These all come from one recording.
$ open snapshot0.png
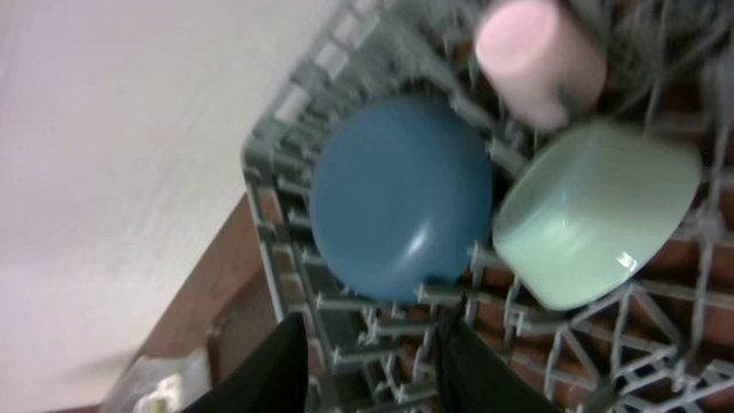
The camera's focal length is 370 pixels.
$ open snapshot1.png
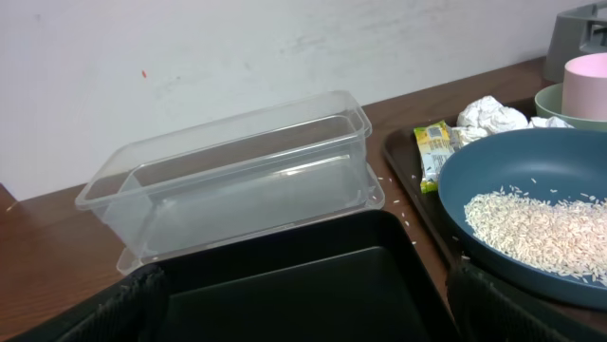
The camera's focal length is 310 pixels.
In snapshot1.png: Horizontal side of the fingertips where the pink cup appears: right
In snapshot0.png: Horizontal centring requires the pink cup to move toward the left.
